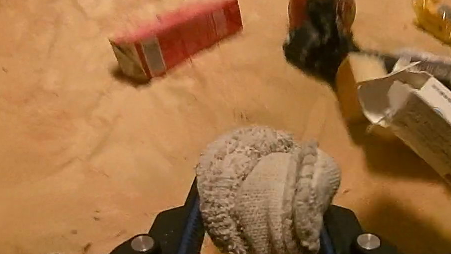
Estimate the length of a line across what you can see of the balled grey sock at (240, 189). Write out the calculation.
True size: about 3.9 cm
Edges: (195, 174), (323, 217)
Size in pixels = sqrt((323 - 195)^2 + (217 - 174)^2) = 135 px
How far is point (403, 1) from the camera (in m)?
0.469
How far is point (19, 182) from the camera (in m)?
0.156
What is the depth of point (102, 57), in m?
0.274
